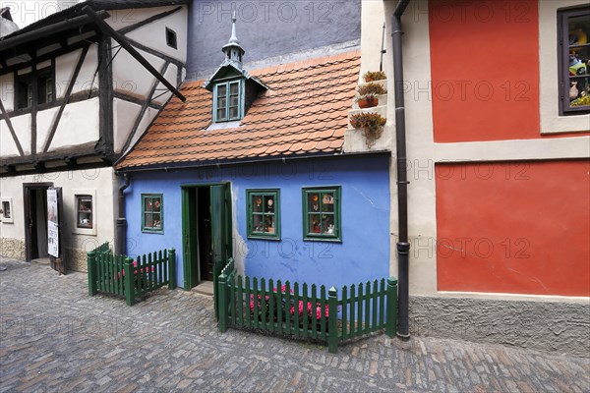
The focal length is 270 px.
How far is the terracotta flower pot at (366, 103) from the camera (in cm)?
466.4
